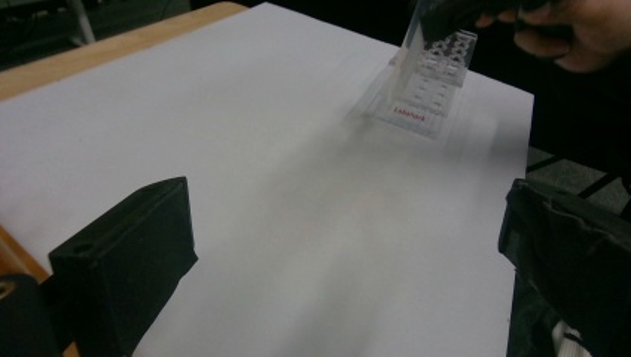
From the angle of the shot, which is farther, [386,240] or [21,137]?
[21,137]

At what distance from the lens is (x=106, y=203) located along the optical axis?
25.8 centimetres

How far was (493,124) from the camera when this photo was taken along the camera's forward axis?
1.362ft

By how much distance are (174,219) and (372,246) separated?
0.205 metres

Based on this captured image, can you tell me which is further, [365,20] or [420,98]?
[365,20]

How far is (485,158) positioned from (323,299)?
0.255 meters

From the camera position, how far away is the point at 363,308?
224mm

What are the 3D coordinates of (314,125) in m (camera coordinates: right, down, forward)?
(-0.001, -0.061, 0.369)

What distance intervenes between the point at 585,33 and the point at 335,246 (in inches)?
9.78

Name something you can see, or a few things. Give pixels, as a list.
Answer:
- clear plastic rack (430, 82)

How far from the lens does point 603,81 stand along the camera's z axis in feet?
0.937

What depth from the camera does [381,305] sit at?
0.227m

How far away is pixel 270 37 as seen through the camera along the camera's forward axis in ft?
1.694

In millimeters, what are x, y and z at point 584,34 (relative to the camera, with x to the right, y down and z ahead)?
(203, -109, 243)

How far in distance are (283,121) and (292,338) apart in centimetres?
23.4

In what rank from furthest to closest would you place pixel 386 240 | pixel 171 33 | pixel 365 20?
1. pixel 365 20
2. pixel 171 33
3. pixel 386 240

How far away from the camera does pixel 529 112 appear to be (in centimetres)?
44.8

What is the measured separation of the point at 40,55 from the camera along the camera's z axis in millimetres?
1480
